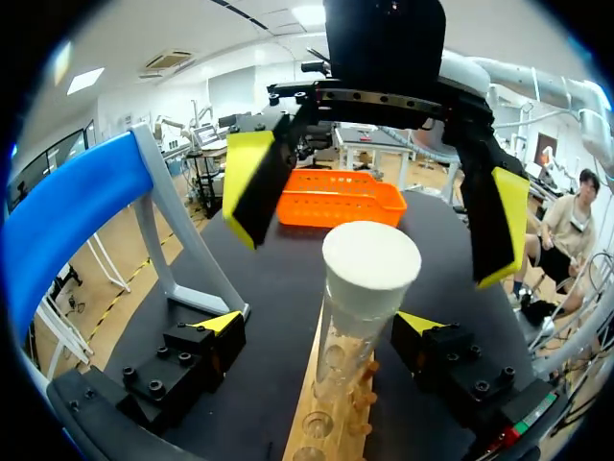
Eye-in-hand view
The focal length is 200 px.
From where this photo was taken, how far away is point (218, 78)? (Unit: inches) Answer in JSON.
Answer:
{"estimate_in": 152.6}
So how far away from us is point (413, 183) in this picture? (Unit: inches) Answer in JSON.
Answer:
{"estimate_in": 109.9}
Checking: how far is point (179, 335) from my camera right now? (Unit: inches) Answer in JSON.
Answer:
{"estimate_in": 2.3}
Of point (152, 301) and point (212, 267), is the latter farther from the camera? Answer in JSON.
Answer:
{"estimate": false}
